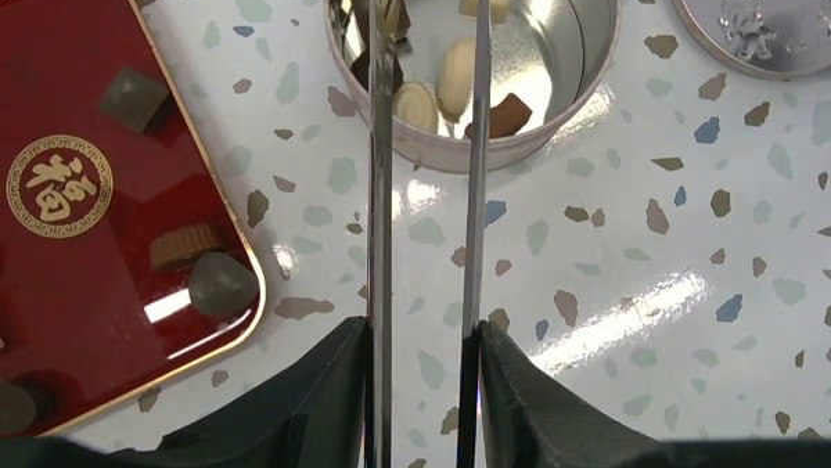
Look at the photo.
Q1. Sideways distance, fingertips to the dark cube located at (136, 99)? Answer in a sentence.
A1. Seen from the wrist camera, the dark cube located at (136, 99) is offset from the fingertips by 15.2 cm left.

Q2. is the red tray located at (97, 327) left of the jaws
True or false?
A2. true

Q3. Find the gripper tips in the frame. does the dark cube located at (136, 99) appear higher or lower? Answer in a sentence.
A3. The dark cube located at (136, 99) is higher in the frame.

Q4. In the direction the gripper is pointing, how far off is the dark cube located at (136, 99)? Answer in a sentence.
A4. In the pointing direction, the distance still to close between the jaws and the dark cube located at (136, 99) is 15.6 cm.

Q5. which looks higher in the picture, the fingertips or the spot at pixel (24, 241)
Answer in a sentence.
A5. In the picture, the spot at pixel (24, 241) appears higher than the fingertips.

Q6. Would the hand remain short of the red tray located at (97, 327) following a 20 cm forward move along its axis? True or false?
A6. false

